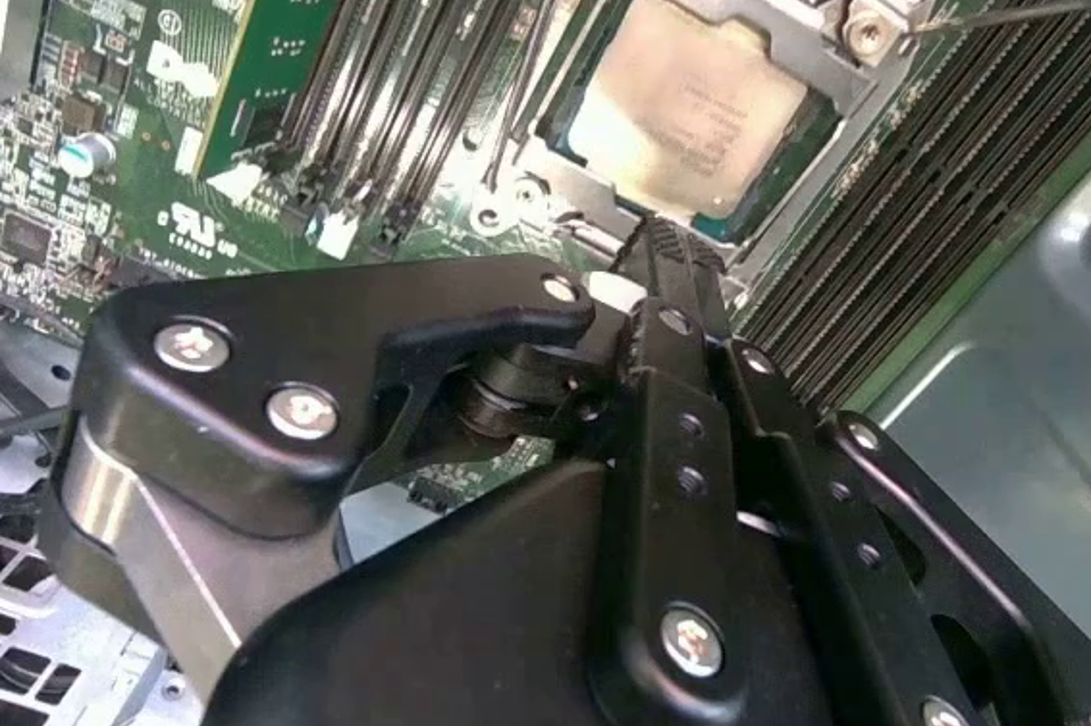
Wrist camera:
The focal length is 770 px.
> How wide is the chip located at (687, 110) from the gripper's point of view? Report lengths in mm. Tell me briefly.
Something like 44 mm.
